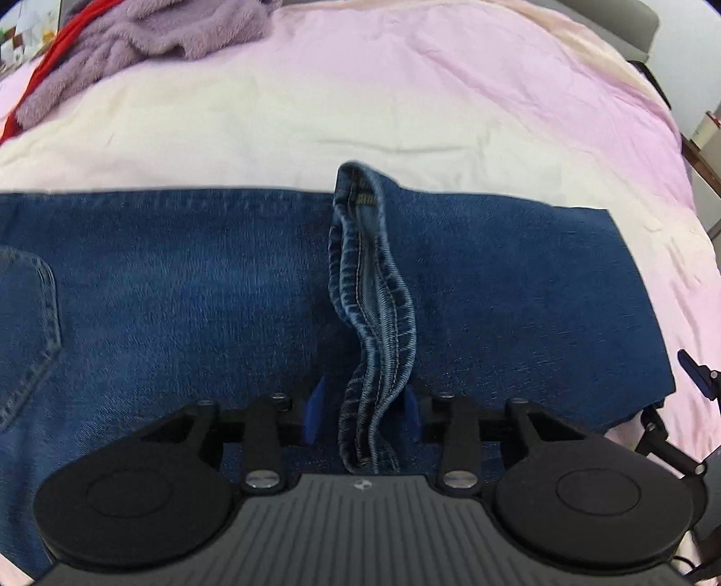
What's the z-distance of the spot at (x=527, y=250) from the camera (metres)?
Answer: 0.213 metres.
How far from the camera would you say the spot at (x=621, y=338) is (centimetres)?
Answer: 20.8 centimetres.
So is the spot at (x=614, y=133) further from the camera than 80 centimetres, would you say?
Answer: No.
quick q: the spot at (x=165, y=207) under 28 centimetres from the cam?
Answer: Yes.
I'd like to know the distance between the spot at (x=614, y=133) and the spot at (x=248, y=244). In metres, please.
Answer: 0.673 metres.
